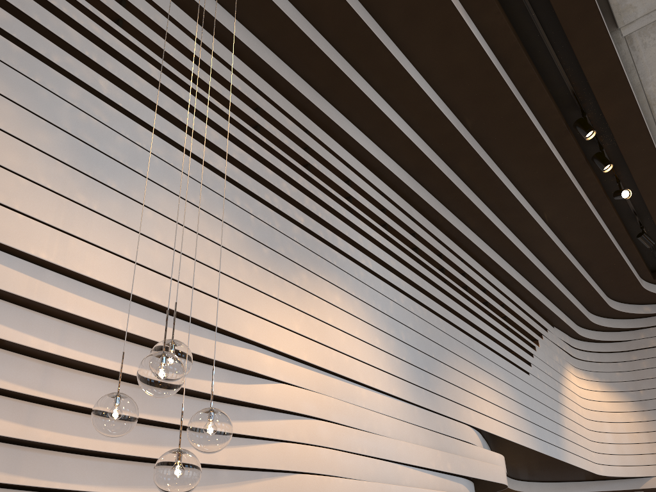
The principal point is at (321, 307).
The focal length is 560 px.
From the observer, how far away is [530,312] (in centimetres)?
856

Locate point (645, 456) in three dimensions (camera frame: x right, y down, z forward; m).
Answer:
(5.37, 2.48, 9.37)

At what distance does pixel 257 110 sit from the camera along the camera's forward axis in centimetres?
436

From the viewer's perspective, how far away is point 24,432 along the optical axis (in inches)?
99.3

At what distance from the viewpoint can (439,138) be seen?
578 centimetres

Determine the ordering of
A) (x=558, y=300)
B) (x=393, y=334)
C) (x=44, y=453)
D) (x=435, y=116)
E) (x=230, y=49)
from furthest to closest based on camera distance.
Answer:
(x=558, y=300)
(x=435, y=116)
(x=393, y=334)
(x=230, y=49)
(x=44, y=453)

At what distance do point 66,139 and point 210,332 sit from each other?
4.07 feet

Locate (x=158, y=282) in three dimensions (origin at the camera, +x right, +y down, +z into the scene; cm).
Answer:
(-86, -13, 298)

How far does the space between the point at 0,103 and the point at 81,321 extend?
104 centimetres

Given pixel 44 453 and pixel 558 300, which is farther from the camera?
pixel 558 300

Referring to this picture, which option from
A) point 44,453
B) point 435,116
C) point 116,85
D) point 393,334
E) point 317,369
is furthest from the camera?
point 435,116

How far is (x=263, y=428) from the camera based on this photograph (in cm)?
344

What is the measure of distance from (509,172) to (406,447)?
12.3ft

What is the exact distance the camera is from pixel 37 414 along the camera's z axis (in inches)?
102

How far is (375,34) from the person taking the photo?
4.65 meters

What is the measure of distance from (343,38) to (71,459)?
3797 mm

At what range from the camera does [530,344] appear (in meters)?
8.20

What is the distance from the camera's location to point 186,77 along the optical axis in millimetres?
3689

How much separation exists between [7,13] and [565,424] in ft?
26.8

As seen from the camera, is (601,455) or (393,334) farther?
(601,455)

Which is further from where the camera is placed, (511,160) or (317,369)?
(511,160)

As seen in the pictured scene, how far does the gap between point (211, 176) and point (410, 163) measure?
9.44ft

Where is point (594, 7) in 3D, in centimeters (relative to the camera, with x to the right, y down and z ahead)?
(235, -258, 487)
